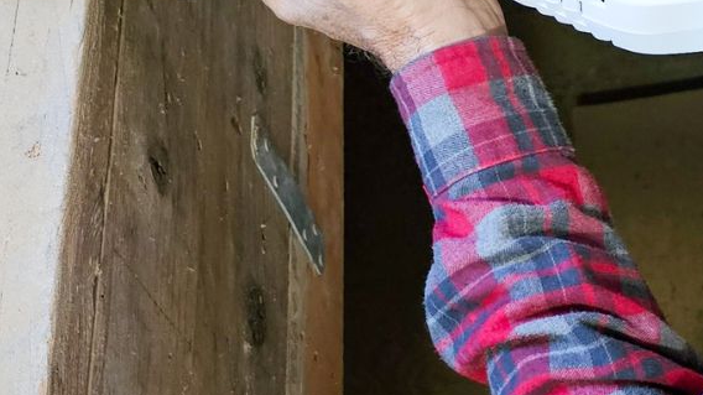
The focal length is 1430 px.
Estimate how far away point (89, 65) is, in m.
0.623
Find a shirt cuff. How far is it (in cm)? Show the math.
Position in the image: (475, 109)
Edge pixels: (400, 112), (553, 108)
Size in the image = √((553 - 400)² + (112 - 108)²) = 153 px
True size ≈ 7.2 cm
Depth = focal length × true size / size in the image = 1430 × 7.2 / 153 = 67.3 cm
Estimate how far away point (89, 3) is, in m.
0.633
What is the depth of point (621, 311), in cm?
63.0
